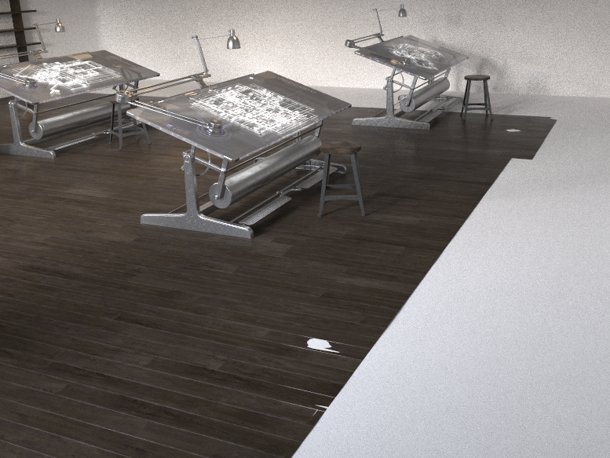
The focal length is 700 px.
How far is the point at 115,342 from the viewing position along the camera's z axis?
12.2 feet

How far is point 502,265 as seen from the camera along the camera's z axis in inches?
172

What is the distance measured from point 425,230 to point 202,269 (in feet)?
5.29

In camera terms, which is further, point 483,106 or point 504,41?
point 504,41

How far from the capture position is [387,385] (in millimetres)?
3219

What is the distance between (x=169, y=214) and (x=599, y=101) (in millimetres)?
6552

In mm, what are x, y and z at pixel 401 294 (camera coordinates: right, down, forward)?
(564, 378, 4065)

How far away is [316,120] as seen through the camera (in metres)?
5.75

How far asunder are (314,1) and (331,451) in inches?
364

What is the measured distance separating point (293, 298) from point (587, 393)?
1.70 metres

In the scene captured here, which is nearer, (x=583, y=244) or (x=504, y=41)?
(x=583, y=244)

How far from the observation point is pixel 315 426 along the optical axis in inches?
117

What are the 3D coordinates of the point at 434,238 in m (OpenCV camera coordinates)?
(0.91, 0.07, 4.85)

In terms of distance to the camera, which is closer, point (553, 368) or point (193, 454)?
point (193, 454)

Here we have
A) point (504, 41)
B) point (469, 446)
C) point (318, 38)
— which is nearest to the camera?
point (469, 446)

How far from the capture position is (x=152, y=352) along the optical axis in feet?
11.9

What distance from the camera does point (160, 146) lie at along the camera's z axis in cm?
779

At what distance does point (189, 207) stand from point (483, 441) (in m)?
3.00

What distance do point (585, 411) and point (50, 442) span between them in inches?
87.8

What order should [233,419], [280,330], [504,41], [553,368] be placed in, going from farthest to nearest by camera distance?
[504,41], [280,330], [553,368], [233,419]

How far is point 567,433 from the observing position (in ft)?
9.27

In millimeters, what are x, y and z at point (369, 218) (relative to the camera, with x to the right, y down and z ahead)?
(491, -79, 5286)

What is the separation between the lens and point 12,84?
7398mm
